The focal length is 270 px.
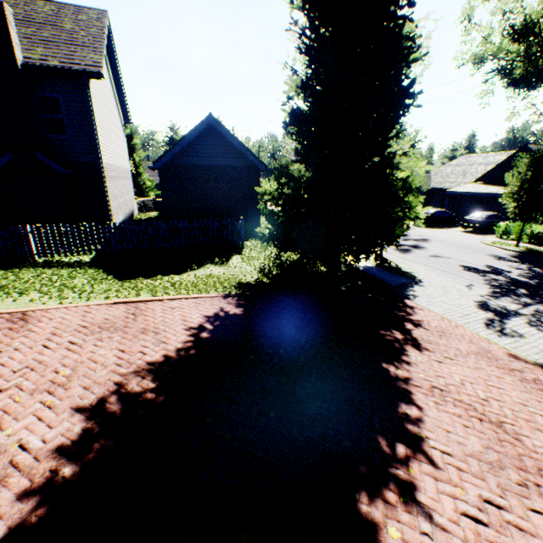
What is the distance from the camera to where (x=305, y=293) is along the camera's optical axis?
32.1 feet

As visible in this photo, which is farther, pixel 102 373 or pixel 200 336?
pixel 200 336

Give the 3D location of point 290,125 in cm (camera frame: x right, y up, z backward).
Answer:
(65, 501, -929)

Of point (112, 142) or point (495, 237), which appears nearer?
point (112, 142)

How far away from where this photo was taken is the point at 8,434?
3.57 metres

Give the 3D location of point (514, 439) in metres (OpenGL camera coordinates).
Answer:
(3.92, -2.72, -4.38)

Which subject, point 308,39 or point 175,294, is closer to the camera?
point 175,294

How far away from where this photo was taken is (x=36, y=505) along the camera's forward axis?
285cm

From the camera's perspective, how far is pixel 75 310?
691 centimetres

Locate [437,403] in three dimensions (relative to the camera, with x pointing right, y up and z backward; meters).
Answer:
(3.05, -2.43, -5.00)

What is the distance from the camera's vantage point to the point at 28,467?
320 centimetres

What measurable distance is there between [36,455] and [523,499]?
6140 millimetres

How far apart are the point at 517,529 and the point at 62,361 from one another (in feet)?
23.2

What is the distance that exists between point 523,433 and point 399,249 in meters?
14.6

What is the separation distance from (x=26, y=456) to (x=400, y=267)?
1451 centimetres

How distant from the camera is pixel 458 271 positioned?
1372 centimetres

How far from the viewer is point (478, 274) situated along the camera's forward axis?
13.2m

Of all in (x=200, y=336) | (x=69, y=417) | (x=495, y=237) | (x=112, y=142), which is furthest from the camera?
(x=495, y=237)

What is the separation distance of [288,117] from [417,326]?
27.7ft

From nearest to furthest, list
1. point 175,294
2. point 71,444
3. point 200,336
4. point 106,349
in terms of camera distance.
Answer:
point 71,444
point 106,349
point 200,336
point 175,294

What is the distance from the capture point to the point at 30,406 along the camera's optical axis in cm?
402

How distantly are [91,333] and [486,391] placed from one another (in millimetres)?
8418

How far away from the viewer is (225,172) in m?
14.3
